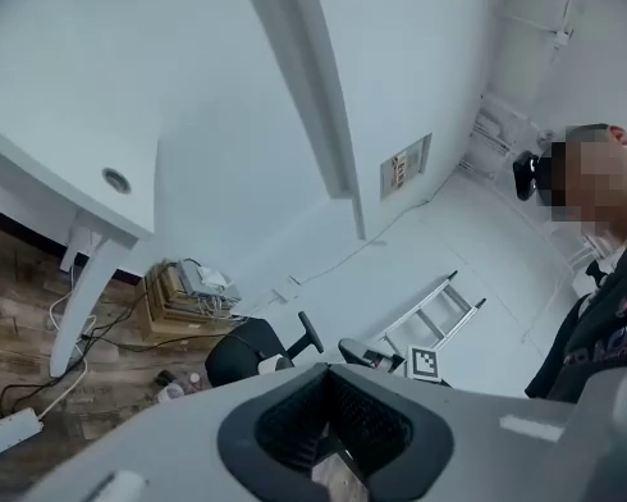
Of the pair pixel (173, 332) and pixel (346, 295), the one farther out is pixel (346, 295).
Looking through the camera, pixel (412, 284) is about 1.66 m away.
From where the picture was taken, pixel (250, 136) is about 0.81 m away.
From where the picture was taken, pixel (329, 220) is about 1.53 m away.
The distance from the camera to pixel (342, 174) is 1.31 m.
